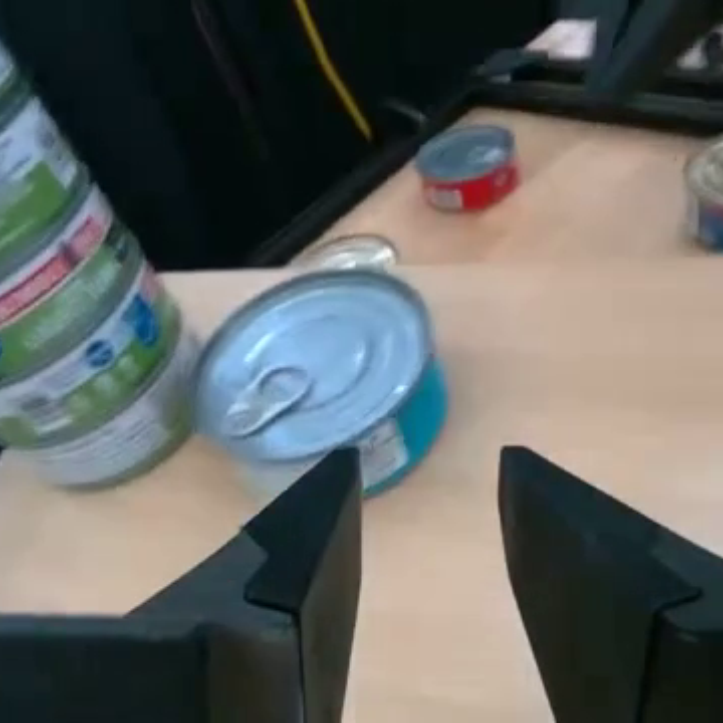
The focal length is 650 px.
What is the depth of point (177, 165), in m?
1.489
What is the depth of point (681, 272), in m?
0.233
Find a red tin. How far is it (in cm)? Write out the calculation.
Location: (470, 161)
Edges: (416, 168), (517, 168)
Size in pixels = 517 − 416 = 101 px
True size ≈ 8.6 cm
Depth = focal length × true size / size in pixels = 650 × 8.6 / 101 = 55.3 cm
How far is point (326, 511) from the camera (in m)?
0.081
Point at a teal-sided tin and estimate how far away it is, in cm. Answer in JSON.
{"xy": [318, 382], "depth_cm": 20.8}
